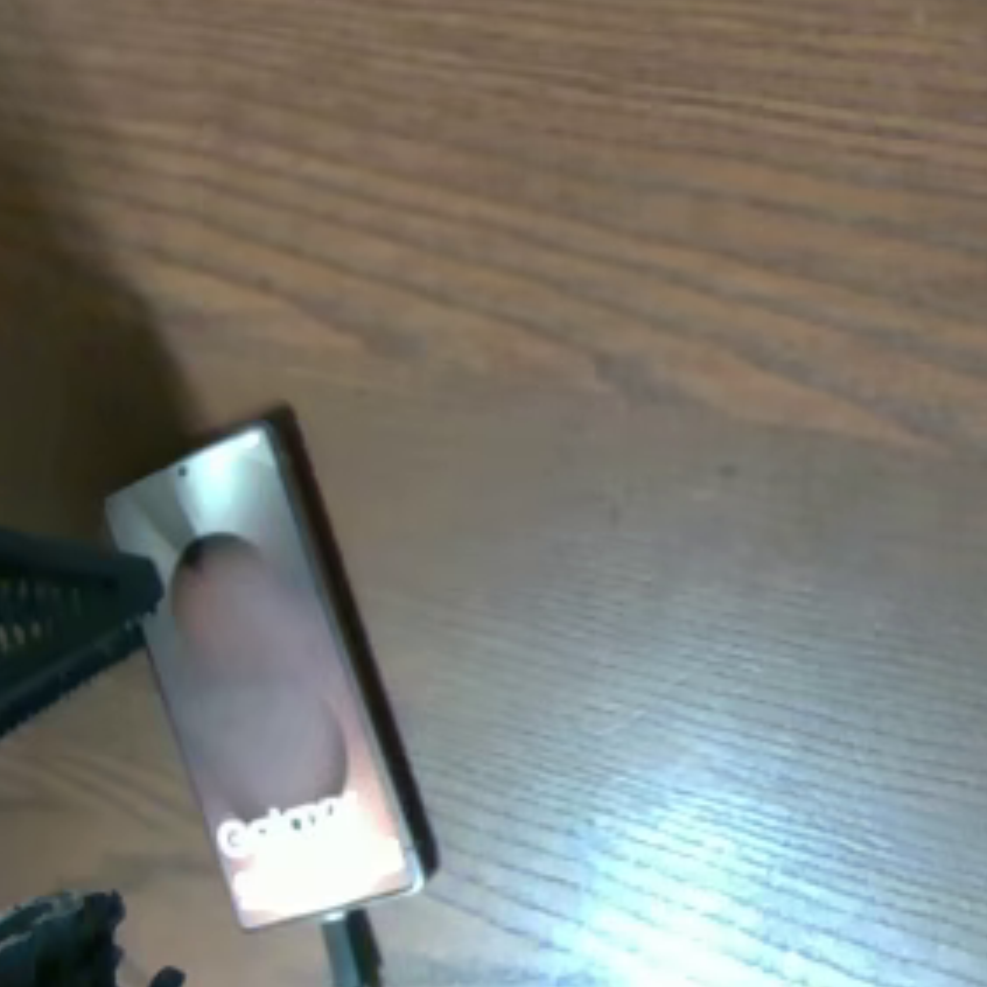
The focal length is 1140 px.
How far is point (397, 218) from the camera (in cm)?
36.6
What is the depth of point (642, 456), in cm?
34.6
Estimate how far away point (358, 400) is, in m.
0.37
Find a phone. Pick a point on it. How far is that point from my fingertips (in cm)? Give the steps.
Where the fingertips would meet: pixel (638, 957), depth ≈ 9.5 cm
Phone: pixel (281, 719), depth ≈ 37.9 cm
Forward = object depth - fingertip depth = 37.9 - 9.5 = 28.4 cm
Right of the fingertips ≈ -12.0 cm
Down from the fingertips ≈ 2.5 cm
Total distance = sqrt(forward^2 + right^2 + down^2) = sqrt(28.4^2 + (-12.0)^2 + 2.5^2) = 30.9 cm
